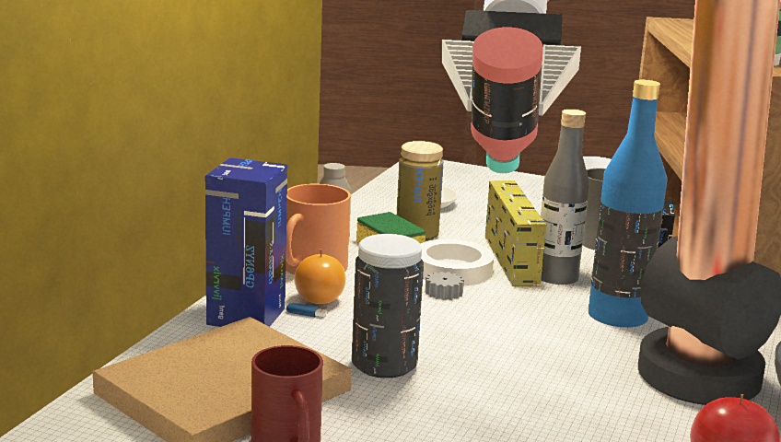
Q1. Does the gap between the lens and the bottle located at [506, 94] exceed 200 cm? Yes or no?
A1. no

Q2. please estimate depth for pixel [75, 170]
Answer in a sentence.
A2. It's about 145.6 cm away.

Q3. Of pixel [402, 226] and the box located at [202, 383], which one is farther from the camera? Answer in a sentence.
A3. I think pixel [402, 226].

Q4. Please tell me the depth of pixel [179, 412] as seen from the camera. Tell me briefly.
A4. Approximately 110.9 cm.

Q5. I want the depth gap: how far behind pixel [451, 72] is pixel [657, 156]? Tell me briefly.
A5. About 32.2 cm further away.

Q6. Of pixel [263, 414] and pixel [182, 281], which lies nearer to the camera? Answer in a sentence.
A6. Pixel [263, 414] is closest.

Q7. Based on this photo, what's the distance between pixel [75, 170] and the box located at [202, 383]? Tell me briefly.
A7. About 42.5 cm.

